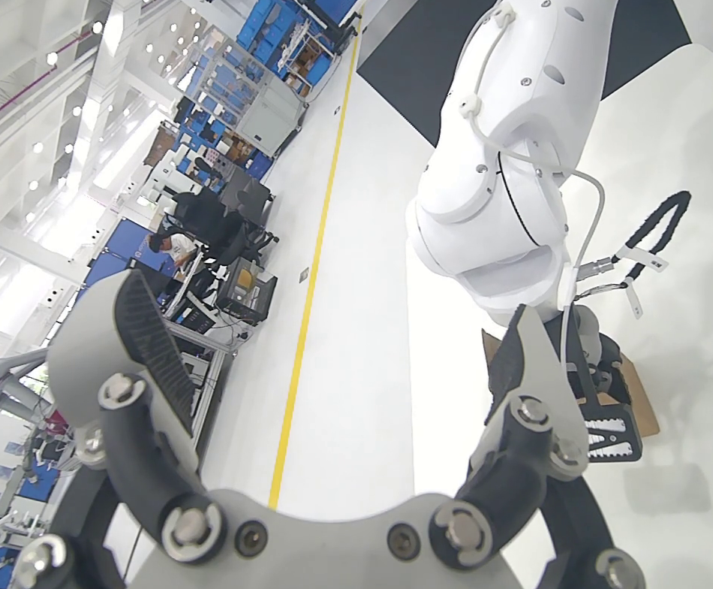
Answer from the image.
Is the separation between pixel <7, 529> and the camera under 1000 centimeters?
Yes
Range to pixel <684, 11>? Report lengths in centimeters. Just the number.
136.3
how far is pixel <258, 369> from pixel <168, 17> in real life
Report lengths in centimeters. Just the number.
803.4
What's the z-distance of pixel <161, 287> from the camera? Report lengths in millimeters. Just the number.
3035
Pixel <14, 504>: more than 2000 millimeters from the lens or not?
Yes
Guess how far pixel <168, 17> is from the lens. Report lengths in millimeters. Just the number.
6752
